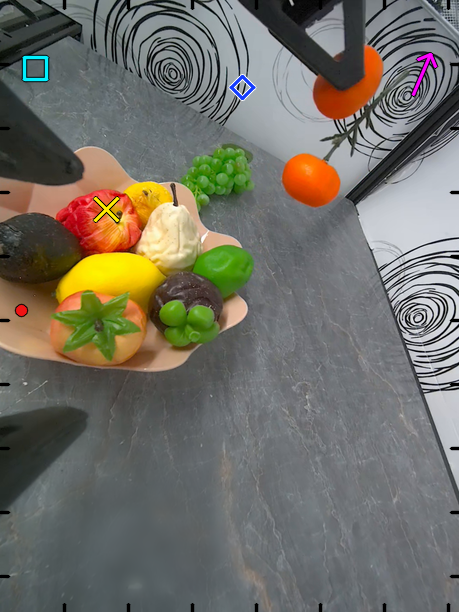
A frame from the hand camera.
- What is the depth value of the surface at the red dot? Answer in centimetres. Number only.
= 23.8
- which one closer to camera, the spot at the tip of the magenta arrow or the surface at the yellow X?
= surface at the yellow X
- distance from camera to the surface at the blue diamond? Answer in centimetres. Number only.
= 66.6
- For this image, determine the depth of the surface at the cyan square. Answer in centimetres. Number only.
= 45.8
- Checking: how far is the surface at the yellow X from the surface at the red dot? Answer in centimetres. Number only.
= 10.9
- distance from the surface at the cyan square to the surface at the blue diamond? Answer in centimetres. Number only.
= 40.0
